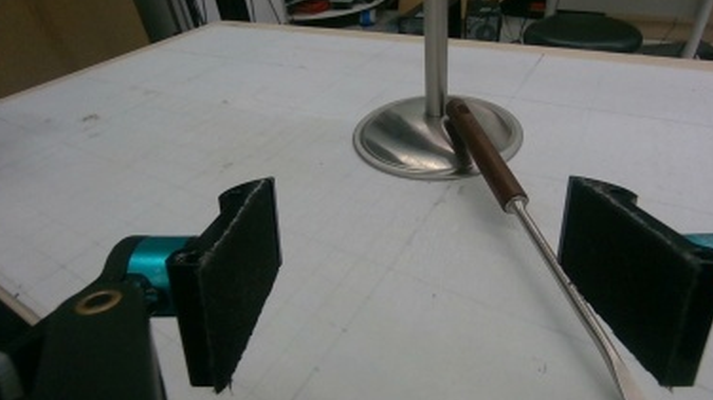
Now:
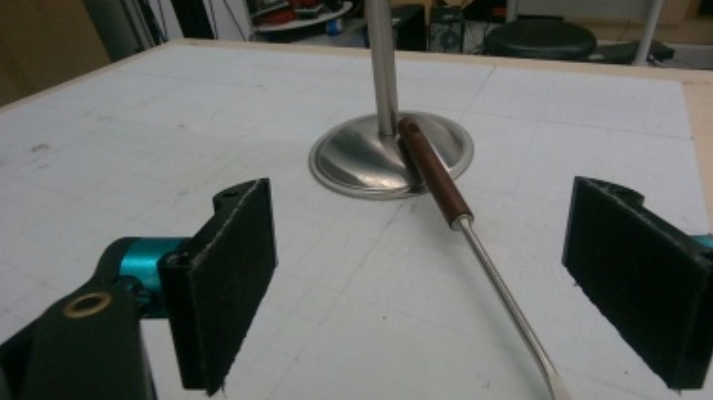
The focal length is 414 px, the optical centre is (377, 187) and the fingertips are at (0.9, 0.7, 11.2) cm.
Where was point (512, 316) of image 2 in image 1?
[572, 300]
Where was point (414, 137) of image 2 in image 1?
[464, 118]
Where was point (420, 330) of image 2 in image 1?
[471, 310]
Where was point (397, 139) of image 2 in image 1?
[444, 120]
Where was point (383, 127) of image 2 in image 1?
[431, 109]
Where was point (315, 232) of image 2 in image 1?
[361, 208]
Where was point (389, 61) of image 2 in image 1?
[442, 42]
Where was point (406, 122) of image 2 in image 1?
[455, 103]
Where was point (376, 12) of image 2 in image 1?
out of view
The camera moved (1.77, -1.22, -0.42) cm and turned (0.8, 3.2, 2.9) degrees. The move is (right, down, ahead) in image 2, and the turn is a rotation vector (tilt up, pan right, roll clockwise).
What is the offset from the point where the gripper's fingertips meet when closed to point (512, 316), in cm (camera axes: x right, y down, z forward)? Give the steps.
Match in image 1: (572, 300)
Lens distortion: small
Corrected for the turn = (572, 300) rotated by (-0.8, -3.2, -2.9) degrees = (551, 294)
Disparity in x = 551 - 512 = 39 px
Pixels from centre = 551 - 377 = 174 px
Depth = (focal length × move right - pixels from centre × move ahead) / disparity = (414 × 1.77 - 174 × (-0.42)) / 39 = (732.78 - (-73.08)) / 39 = 805.86 / 39 = 20.7 cm
Right of the camera = (x - centre x) × depth / focal length = (512 - 377) × 20.7 / 414 = 6.8 cm
Down from the camera = (y - centre y) × depth / focal length = (316 - 187) × 20.7 / 414 = 6.4 cm
From the fingertips = (right, down, depth) - fingertips = (6.8, 6.4, 20.7) - (0.9, 0.7, 11.2) = (5.9, 5.7, 9.5) cm
Between the fingers? no
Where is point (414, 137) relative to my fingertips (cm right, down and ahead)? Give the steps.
Match in image 1: (464, 118)
Lens distortion: small
Corrected for the turn = (464, 118) rotated by (-0.8, -3.2, -2.9) degrees = (437, 121)
Disparity in x = 437 - 414 = 23 px
Pixels from centre = 437 - 377 = 60 px
Depth = (focal length × move right - pixels from centre × move ahead) / disparity = (414 × 1.77 - 60 × (-0.42)) / 23 = (732.78 - (-25.2)) / 23 = 757.98 / 23 = 33.0 cm
Right of the camera = (x - centre x) × depth / focal length = (414 - 377) × 33.0 / 414 = 2.9 cm
Down from the camera = (y - centre y) × depth / focal length = (137 - 187) × 33.0 / 414 = -4.0 cm
From the fingertips = (right, down, depth) - fingertips = (2.9, -4.0, 33.0) - (0.9, 0.7, 11.2) = (2.0, -4.7, 21.8) cm
Between the fingers? no
